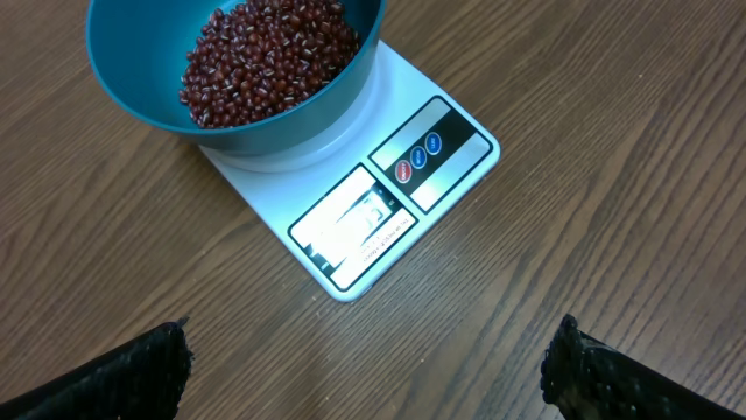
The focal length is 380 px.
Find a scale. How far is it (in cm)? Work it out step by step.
Position in the image: (353, 191)
Opposite edges: (272, 231), (432, 83)
Size in the image = sqrt((432 - 272)^2 + (231 - 83)^2) = 218 px
Actual size: about 15.1 cm
Distance = focal length * actual size / size in the image = 380 * 15.1 / 218 = 26.3 cm
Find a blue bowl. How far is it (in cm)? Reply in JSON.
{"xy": [143, 33], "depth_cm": 23.5}
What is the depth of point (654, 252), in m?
0.241
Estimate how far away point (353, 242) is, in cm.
24.4
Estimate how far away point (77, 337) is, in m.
0.259
